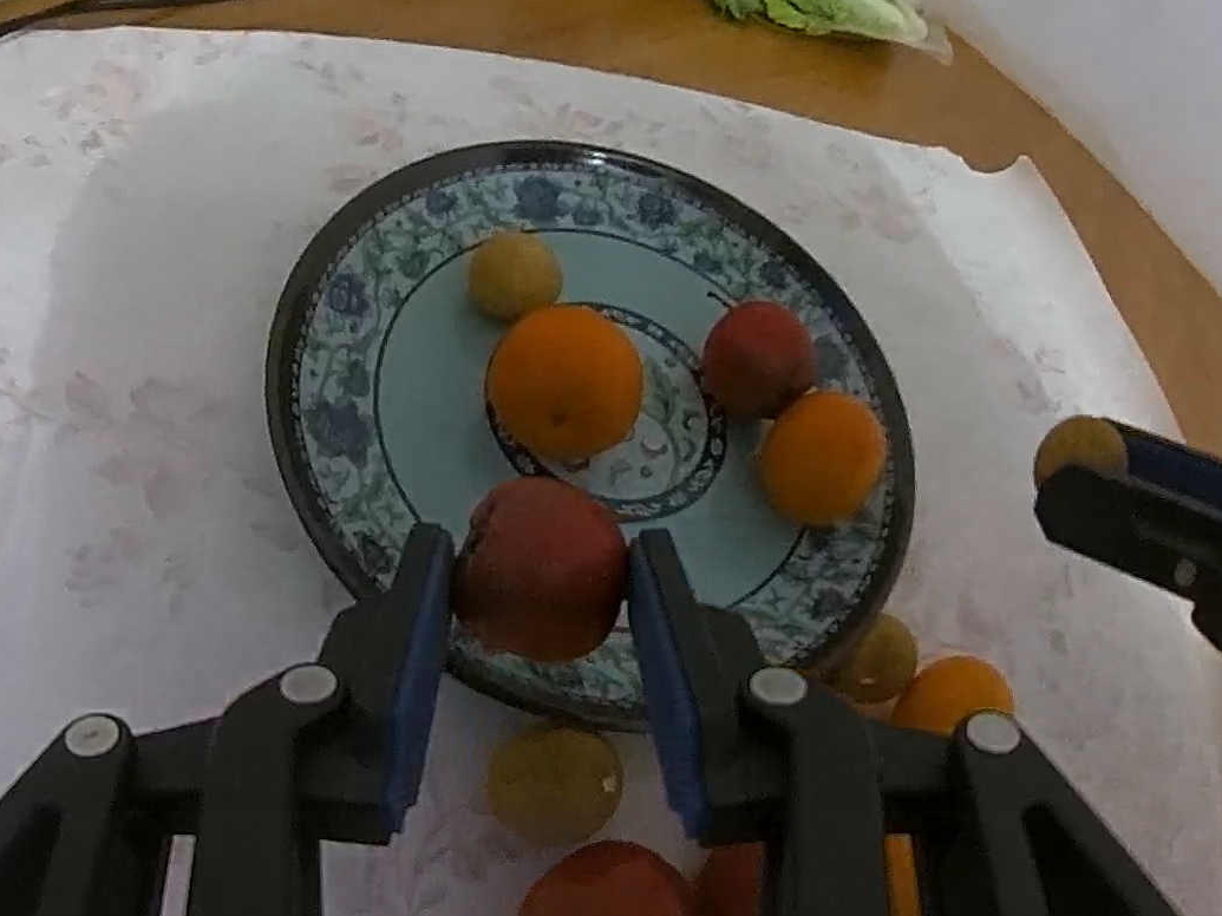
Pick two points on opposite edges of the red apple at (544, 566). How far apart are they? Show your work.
Actual span ≈ 3.0 cm
Edges: (517, 655), (569, 485)
Apparent span = √((569 - 517)² + (655 - 485)²) = 178 px
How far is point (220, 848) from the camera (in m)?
0.051
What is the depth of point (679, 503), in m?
0.181
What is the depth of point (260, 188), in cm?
21.8
